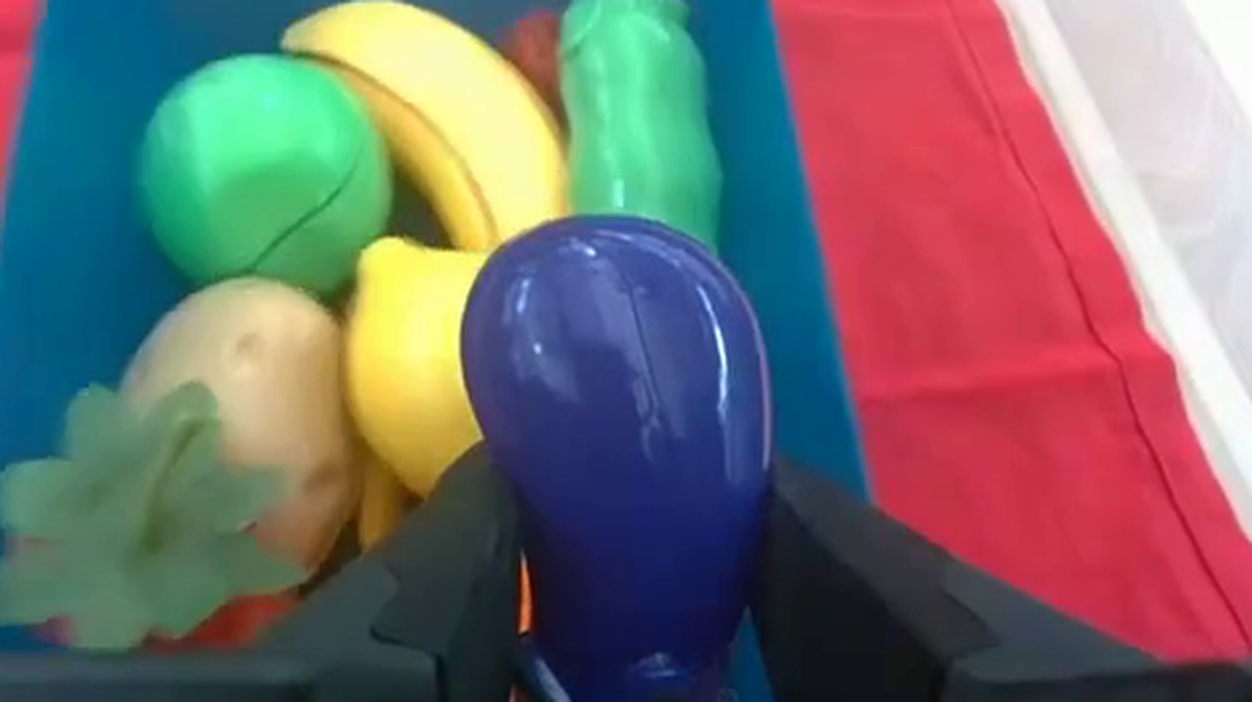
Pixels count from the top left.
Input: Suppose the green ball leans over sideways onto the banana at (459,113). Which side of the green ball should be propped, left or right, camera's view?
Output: Right.
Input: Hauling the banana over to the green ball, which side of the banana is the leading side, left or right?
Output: Left.
